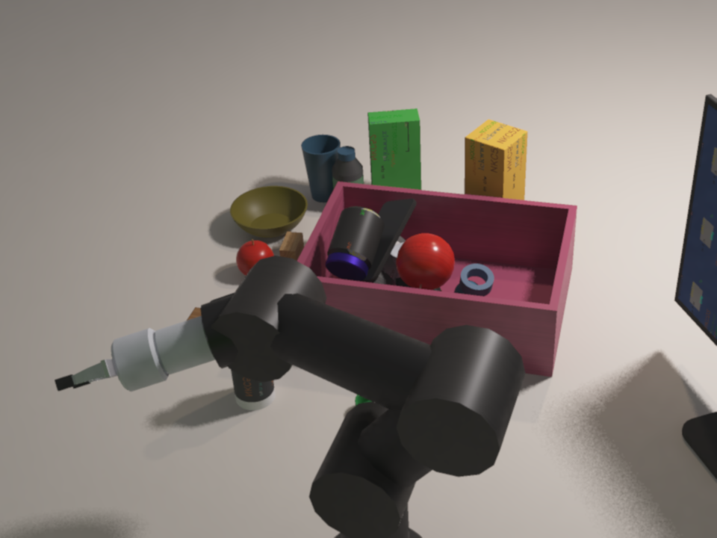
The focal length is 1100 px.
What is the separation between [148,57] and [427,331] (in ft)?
3.919

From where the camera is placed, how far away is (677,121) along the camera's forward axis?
210.1 cm

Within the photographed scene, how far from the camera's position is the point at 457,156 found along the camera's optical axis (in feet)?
6.690

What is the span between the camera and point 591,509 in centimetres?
135.4

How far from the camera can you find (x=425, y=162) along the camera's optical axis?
202.8 cm

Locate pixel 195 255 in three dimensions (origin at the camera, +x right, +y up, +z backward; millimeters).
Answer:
(-272, 23, -1830)

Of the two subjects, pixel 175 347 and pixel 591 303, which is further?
pixel 591 303

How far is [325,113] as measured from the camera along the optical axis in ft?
7.206

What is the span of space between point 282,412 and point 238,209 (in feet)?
1.580

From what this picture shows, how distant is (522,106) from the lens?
217.9cm

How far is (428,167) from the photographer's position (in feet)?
6.611

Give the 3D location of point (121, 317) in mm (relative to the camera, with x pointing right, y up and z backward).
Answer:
(-368, -76, -1706)

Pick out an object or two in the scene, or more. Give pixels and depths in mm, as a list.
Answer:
- bowl (269, 211): 1911 mm

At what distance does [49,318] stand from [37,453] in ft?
0.961

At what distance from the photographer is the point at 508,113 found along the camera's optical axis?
7.087 feet

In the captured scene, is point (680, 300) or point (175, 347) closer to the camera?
point (175, 347)

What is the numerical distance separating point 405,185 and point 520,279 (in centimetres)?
28.6

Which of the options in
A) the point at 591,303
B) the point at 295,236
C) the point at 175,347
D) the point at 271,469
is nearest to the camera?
the point at 175,347
